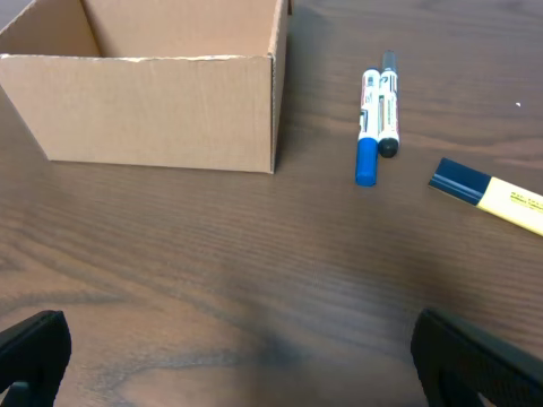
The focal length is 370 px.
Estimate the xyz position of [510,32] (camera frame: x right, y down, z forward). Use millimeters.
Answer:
(253, -182, 412)

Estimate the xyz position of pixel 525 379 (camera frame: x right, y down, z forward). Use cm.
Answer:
(4.2, 3.0, 6.6)

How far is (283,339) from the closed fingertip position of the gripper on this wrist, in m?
0.121

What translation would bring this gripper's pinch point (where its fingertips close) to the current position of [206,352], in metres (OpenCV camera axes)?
(-0.027, 0.049, 0.107)

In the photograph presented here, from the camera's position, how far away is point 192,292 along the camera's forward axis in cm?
22.4

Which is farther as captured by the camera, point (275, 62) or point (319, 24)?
point (319, 24)

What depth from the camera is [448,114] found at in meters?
0.328

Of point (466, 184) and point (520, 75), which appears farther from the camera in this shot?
point (520, 75)

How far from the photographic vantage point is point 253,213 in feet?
0.859

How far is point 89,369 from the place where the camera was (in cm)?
19.4

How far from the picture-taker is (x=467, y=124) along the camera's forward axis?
1.051ft

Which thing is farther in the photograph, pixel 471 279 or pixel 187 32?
pixel 187 32

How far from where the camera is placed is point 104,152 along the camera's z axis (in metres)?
0.272

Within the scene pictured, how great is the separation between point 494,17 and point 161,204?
1.400ft

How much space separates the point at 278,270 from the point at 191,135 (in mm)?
111

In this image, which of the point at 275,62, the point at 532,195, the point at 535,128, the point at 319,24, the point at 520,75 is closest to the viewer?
the point at 275,62

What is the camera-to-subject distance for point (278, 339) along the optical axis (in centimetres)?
20.7

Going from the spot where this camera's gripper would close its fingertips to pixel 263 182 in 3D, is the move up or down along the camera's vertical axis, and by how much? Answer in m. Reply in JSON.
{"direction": "up", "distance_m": 0.050}

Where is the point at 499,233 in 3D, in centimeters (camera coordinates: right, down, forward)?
(14.8, 2.0, 25.3)

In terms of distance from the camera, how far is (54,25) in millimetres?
293

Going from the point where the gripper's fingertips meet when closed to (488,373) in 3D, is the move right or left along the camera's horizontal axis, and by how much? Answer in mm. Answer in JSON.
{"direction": "right", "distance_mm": 49}

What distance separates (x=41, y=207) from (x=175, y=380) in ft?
0.556

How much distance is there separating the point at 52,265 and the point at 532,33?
1.659 ft

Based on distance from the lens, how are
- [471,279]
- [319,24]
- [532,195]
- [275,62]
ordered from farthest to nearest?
[319,24] → [532,195] → [471,279] → [275,62]

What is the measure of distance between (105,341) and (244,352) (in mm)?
81

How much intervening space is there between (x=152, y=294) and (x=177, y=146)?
0.107m

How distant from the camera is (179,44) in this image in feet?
1.090
